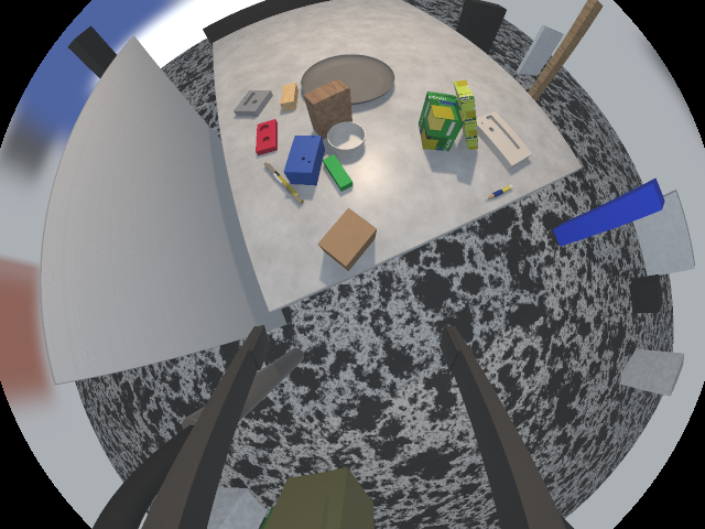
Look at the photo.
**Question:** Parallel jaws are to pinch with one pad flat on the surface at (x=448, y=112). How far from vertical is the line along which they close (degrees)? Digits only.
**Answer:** 1

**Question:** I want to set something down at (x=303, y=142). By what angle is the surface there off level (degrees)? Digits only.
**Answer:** 0

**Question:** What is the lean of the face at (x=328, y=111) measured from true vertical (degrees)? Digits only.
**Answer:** 0

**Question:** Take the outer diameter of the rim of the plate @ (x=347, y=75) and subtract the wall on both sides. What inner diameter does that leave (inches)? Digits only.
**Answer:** 9.2

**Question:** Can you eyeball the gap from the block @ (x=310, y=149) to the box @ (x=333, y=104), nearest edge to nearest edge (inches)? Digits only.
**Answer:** 1.0

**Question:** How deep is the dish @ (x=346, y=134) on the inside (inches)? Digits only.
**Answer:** 1.0

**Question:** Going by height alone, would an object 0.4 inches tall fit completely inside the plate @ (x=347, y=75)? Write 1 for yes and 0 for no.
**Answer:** 1

